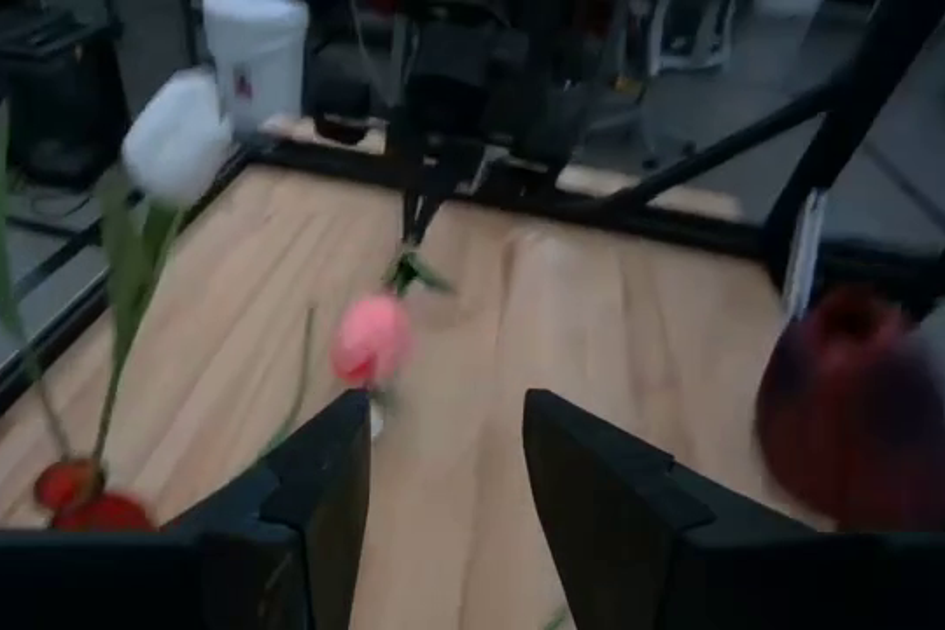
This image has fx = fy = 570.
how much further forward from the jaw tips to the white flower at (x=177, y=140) roughly 121 mm
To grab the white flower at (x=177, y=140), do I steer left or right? left
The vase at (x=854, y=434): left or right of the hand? right
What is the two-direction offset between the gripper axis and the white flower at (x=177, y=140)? left: 93 mm, then up: 46 mm
